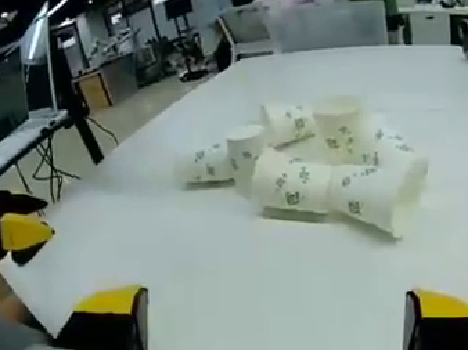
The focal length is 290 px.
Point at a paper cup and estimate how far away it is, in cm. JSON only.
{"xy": [287, 183], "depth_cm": 31.0}
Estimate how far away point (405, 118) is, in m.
0.497
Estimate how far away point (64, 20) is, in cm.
440.2
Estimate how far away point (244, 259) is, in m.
0.297
